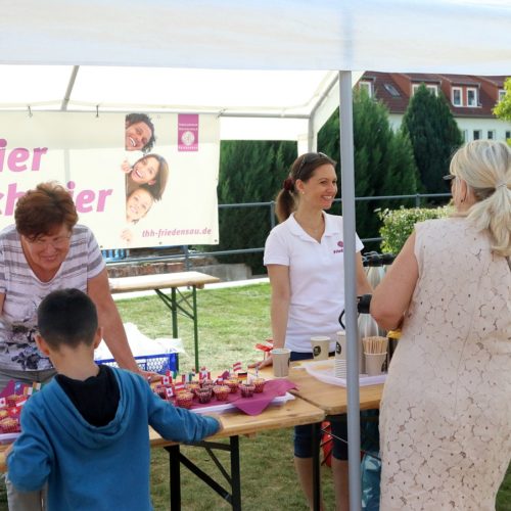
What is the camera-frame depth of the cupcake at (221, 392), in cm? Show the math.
Opposite edges: (212, 390), (230, 390)
Physical size across the view ≈ 5.9 cm
Apparent size = 230 - 212 = 18 px
Focal length ≈ 710 px
Depth = focal length * physical size / apparent size = 710 * 5.9 / 18 = 232.7 cm
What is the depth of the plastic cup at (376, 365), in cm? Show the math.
Opposite edges: (375, 353), (375, 375)
Physical size across the view ≈ 8.1 cm
Apparent size = 375 - 353 = 22 px
Depth = focal length * physical size / apparent size = 710 * 8.1 / 22 = 261.4 cm
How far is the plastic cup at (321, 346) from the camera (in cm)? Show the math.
Opposite edges: (320, 336), (320, 360)
Physical size across the view ≈ 9.5 cm
Apparent size = 360 - 336 = 24 px
Depth = focal length * physical size / apparent size = 710 * 9.5 / 24 = 281.0 cm
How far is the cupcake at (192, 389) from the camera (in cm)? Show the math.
Opposite edges: (185, 386), (200, 386)
Physical size across the view ≈ 4.8 cm
Apparent size = 200 - 185 = 15 px
Depth = focal length * physical size / apparent size = 710 * 4.8 / 15 = 227.2 cm
